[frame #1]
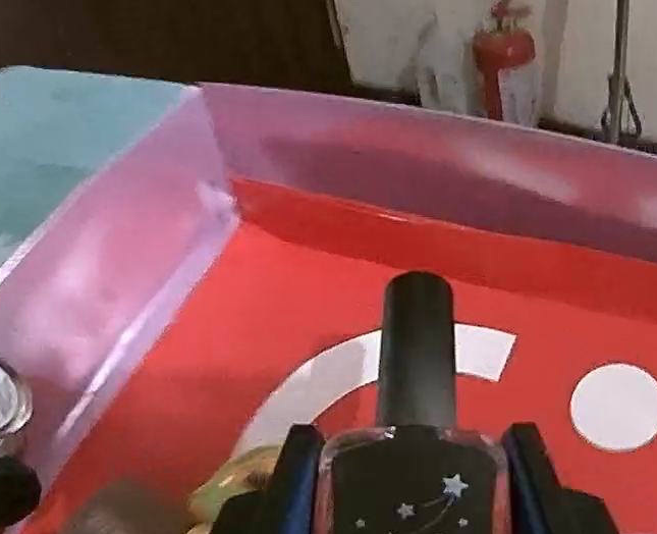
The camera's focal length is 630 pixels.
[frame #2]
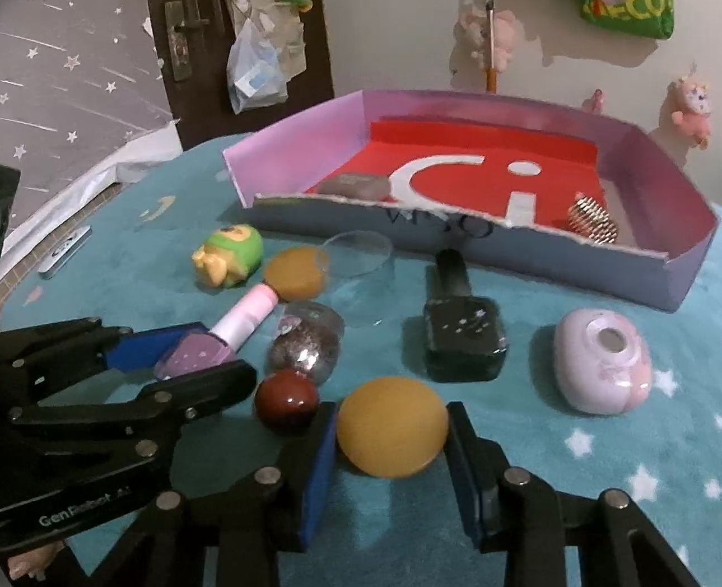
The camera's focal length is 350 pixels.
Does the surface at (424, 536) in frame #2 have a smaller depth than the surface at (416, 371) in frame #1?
yep

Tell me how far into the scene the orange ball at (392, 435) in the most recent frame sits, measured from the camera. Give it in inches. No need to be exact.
4 in

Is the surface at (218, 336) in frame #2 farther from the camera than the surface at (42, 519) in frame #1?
nope

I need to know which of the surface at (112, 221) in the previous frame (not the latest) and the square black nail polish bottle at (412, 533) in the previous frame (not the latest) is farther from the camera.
the surface at (112, 221) in the previous frame (not the latest)

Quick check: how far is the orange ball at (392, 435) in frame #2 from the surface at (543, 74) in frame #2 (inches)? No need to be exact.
52 in

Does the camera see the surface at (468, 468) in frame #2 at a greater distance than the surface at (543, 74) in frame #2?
nope

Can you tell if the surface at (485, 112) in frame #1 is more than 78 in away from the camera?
nope

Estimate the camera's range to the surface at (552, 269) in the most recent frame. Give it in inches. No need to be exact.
7 in

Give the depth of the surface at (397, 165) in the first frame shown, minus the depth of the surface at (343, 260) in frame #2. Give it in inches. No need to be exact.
3 in

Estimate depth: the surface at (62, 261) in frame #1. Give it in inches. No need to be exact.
9 in

